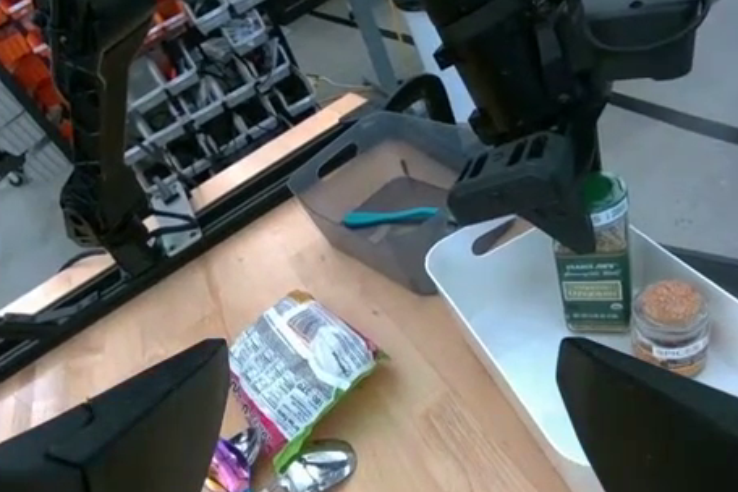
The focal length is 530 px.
To slip past the green-lidded spice jar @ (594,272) without contact, should the gripper travel along the right or left part of the frame? Left.
Where should a highlight box go to cover the green-lidded spice jar, right or left? Right.
To lose sight of the cork lid as quickly as possible by panning, which way should the camera go, right or left? Left.
If a hook dragged the cork lid horizontally until it reached the nearer side edge of the picture, would it move left or right? Right.
